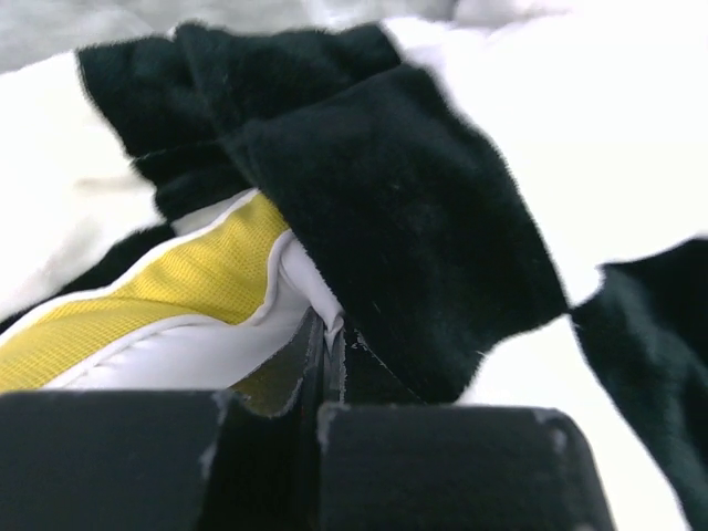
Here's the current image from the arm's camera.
the spot at (x=37, y=507) z distance from camera:
29mm
camera depth of the spot at (x=47, y=94):
154mm
distance from camera to the spot at (x=364, y=228):
141mm
depth at the spot at (x=278, y=306):
142mm
